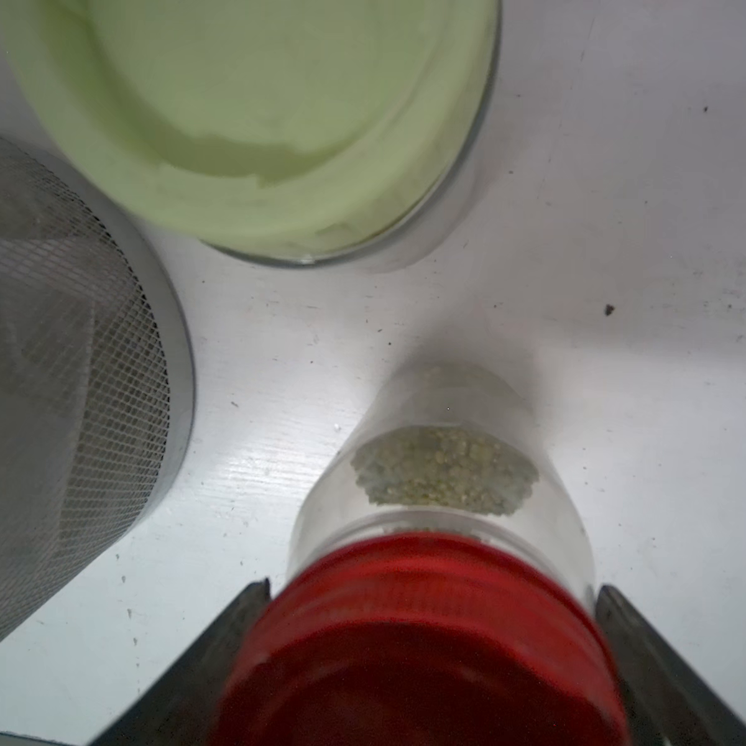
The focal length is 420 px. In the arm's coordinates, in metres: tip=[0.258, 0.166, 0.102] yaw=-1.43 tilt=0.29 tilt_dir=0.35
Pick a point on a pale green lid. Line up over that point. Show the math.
Pale green lid: at (268, 122)
Where the gripper would land: (443, 450)
Error right in the image ≈ -0.028 m
Error up in the image ≈ 0.092 m
Image right, in the arm's axes = (cos(yaw), sin(yaw)) = (cos(-1.43), sin(-1.43)) = (0.140, -0.990)
Image up, in the arm's axes = (-sin(yaw), cos(yaw)) = (0.990, 0.140)
Move = error right * image right + error up * image up = -0.028 * (0.140, -0.990) + 0.092 * (0.990, 0.140) = (0.087, 0.041) m
Goal = tip + move = (0.258, 0.166) + (0.087, 0.041) = (0.345, 0.207) m
Distance to move = sqrt(0.087^2 + 0.041^2) = 0.096 m
Already lined up (within 0.02 m)? 0.096 >= 0.02, so no
